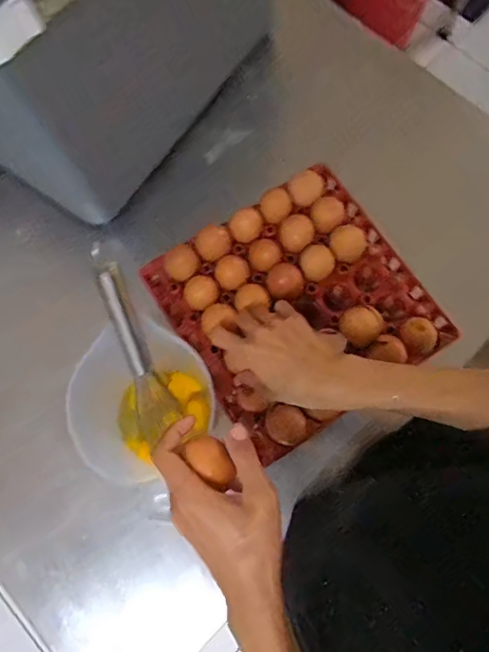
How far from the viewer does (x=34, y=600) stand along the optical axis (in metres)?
0.572

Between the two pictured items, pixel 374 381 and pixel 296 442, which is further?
pixel 296 442

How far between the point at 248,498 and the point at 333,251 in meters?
0.323

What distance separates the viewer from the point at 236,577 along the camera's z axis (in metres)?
0.354

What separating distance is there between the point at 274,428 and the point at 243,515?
173 millimetres

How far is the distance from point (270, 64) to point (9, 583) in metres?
0.797

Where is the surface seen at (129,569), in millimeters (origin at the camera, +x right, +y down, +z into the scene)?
(-145, 307, 596)

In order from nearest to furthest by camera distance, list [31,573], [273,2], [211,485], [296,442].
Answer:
[211,485]
[296,442]
[31,573]
[273,2]

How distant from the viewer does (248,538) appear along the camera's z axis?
1.163ft

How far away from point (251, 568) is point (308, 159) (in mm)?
611

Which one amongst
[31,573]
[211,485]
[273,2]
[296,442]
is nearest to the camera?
[211,485]

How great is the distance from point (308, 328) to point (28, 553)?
451 mm

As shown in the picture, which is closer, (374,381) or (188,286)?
(374,381)

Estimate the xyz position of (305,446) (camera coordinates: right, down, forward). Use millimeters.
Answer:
(89, 177, 694)

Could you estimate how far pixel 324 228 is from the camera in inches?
23.43

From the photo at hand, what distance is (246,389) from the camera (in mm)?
529

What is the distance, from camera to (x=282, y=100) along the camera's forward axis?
2.393 ft

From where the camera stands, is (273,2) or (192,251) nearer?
(192,251)

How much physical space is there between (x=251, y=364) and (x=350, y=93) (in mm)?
433

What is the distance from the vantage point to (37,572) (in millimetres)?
578

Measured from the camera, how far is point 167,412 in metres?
0.575

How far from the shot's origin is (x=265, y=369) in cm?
46.2

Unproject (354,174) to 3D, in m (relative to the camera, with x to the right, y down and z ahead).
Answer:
(0.168, -0.232, 0.722)
